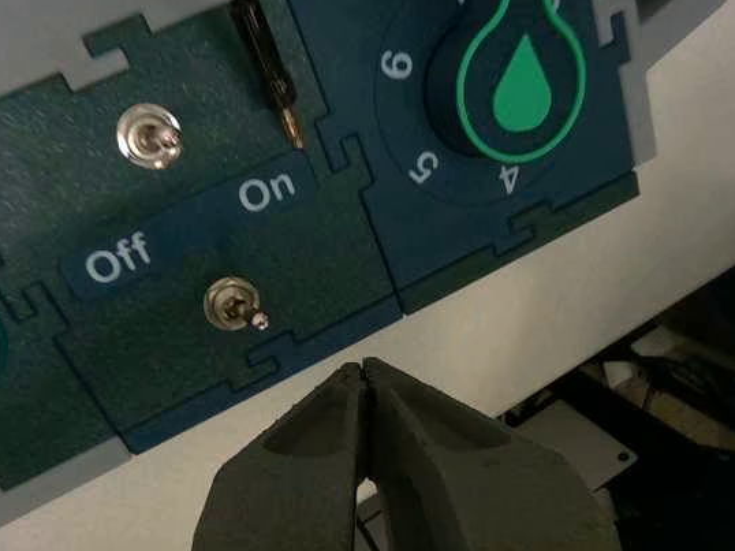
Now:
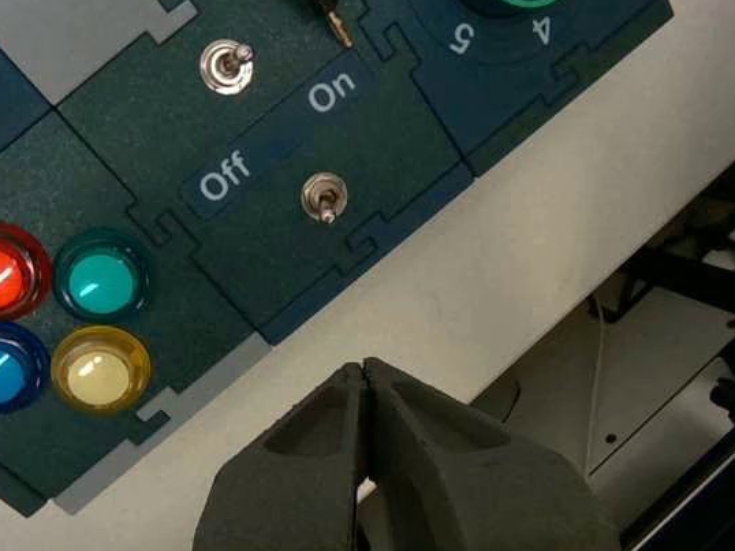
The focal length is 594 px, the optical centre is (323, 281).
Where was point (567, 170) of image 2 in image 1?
[499, 299]
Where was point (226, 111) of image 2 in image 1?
[137, 185]
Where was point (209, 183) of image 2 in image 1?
[98, 262]
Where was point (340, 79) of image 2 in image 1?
[280, 180]
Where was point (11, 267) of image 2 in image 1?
out of view
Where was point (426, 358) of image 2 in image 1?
hidden
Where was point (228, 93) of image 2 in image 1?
[145, 166]
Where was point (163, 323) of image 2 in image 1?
[2, 409]
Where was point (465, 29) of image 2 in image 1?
[429, 158]
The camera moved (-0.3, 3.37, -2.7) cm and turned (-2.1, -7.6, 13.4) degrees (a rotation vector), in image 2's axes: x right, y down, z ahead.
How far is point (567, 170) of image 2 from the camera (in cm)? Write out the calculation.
In image 1: (499, 299)
Lens distortion: small
Corrected for the turn = (499, 299) rotated by (2.1, 7.6, -13.4) degrees = (585, 225)
Parallax in y = 225 - 170 = 55 px
Pixels from centre = 225 - 281 = -56 px
Depth = (focal length · move down - pixels from centre · move ahead) / parallax = (594 · 3.37 - (-56) · (-2.7)) / 55 = (2001.78 - 151.2) / 55 = 1850.58 / 55 = 33.6 cm
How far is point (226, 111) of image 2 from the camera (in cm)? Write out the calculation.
In image 1: (137, 185)
Lens distortion: small
Corrected for the turn = (137, 185) rotated by (2.1, 7.6, -13.4) degrees = (200, 202)
Parallax in y = 202 - 111 = 91 px
Pixels from centre = 202 - 281 = -79 px
Depth = (focal length · move down - pixels from centre · move ahead) / parallax = (594 · 3.37 - (-79) · (-2.7)) / 91 = (2001.78 - 213.3) / 91 = 1788.48 / 91 = 19.7 cm
